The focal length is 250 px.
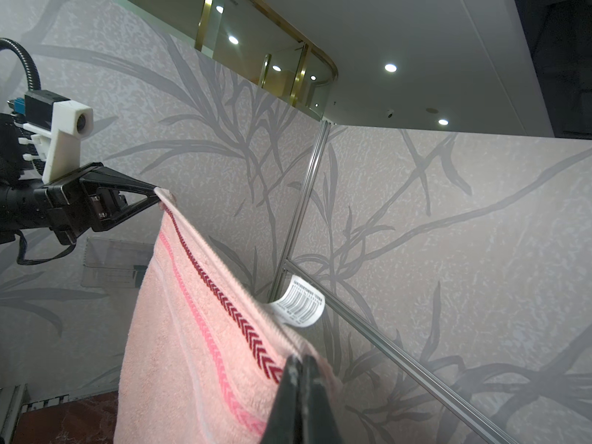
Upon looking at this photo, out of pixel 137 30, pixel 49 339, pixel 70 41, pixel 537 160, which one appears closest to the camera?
pixel 537 160

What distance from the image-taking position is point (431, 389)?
1.955ft

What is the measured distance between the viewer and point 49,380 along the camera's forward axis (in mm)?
709

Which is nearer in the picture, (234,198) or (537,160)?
(537,160)

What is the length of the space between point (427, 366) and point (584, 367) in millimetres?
275

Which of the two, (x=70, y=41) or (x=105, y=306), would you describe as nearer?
(x=70, y=41)

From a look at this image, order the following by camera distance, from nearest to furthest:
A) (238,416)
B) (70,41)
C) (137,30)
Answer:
(238,416), (70,41), (137,30)

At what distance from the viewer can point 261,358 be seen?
112mm

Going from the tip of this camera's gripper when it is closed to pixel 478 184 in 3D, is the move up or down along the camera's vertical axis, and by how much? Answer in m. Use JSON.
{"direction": "up", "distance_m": 0.133}

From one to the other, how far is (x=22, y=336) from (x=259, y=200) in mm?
725

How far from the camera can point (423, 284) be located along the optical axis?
2.130ft

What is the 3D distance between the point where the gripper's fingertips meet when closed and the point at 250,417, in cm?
3.8

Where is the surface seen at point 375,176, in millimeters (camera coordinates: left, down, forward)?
(-253, -135, 795)

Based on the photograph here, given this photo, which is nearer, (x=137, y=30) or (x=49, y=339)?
(x=137, y=30)

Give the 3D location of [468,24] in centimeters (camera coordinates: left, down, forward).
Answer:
(-123.0, -131.1, 177.9)

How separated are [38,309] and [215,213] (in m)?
0.501

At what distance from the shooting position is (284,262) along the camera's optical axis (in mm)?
1057

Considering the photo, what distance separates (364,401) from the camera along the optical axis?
28.89 inches

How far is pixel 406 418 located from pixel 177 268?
70.8 cm

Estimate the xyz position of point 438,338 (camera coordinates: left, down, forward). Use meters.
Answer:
(-0.348, 0.267, 0.608)

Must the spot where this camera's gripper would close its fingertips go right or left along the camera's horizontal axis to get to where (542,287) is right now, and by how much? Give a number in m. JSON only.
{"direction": "right", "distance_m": 0.481}

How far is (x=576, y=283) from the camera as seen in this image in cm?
45.0

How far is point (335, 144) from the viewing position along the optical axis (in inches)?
37.10

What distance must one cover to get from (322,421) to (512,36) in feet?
8.478

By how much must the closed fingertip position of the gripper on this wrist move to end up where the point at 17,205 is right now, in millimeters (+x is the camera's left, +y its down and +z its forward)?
(318, -69, 195)

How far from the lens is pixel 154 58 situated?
63.4 cm

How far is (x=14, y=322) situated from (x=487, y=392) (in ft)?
3.683
